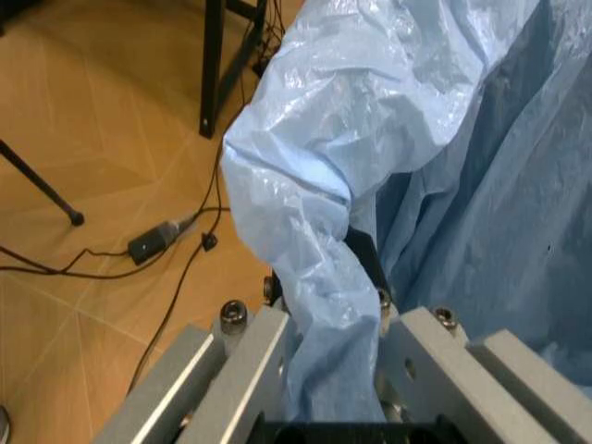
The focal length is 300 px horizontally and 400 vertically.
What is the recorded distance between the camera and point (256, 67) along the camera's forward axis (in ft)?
5.003

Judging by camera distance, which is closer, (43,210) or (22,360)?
(22,360)

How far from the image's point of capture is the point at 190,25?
5.184 feet

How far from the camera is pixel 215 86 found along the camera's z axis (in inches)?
42.02

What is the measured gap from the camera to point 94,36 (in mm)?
1316

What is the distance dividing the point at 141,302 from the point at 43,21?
1.141 metres

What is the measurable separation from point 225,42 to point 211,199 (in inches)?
33.52

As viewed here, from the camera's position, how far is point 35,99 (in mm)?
1057

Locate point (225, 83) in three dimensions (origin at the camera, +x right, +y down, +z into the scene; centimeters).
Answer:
(-30.2, -45.9, 130.3)

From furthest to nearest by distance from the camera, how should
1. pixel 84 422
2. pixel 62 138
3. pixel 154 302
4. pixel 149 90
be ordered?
1. pixel 149 90
2. pixel 62 138
3. pixel 154 302
4. pixel 84 422

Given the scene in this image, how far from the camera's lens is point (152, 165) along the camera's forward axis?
1055 mm

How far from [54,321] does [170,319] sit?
27.1cm

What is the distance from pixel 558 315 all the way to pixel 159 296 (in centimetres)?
86.1

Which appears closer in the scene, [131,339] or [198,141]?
[131,339]

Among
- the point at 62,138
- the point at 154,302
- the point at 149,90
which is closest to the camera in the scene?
the point at 154,302

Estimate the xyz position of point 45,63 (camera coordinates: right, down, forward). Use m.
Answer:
(-0.970, -0.470, 1.155)

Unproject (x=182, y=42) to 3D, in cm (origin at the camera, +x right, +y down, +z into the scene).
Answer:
(-55.8, -68.1, 148.3)

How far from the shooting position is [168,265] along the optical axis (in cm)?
89.1

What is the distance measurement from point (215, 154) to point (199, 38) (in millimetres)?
658

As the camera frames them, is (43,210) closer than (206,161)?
Yes

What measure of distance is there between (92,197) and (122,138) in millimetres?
228

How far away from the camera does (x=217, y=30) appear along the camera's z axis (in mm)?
958

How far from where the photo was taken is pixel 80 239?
0.854 meters
